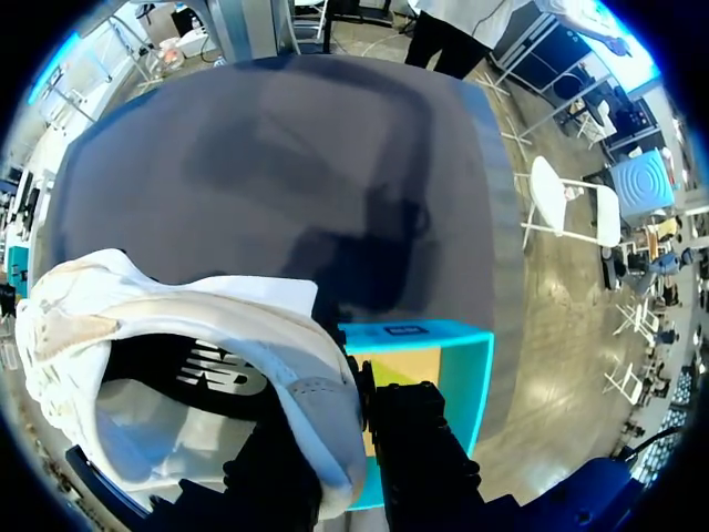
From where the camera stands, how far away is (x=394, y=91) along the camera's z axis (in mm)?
420

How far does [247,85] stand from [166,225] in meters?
0.364

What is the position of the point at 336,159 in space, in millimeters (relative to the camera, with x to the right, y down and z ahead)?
(-30, -205, 393)

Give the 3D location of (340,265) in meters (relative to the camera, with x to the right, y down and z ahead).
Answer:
(-0.020, -0.010, 0.384)

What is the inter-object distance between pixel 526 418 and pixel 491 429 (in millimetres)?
1718

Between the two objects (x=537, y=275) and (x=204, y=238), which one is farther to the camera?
(x=537, y=275)

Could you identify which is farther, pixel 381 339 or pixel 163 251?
pixel 163 251

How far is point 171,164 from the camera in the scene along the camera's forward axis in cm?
34.8

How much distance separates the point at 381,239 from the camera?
396 mm

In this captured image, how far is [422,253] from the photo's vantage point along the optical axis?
40.5cm

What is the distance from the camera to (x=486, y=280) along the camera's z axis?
0.422 metres

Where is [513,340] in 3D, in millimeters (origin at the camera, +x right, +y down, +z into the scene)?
(370, 159, 430)

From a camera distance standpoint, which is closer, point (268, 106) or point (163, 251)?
point (163, 251)

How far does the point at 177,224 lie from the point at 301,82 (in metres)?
0.404

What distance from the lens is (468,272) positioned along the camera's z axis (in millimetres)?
416

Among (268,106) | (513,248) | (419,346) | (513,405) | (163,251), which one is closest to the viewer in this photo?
(419,346)

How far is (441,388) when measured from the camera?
1.248ft

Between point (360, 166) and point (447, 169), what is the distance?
0.183 meters

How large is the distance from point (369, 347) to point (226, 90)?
0.616 m

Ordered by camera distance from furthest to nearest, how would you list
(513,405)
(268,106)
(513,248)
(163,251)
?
1. (513,405)
2. (513,248)
3. (268,106)
4. (163,251)

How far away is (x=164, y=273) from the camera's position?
1.118 ft

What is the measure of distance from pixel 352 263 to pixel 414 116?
1.167ft

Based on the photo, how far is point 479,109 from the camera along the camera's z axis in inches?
17.92
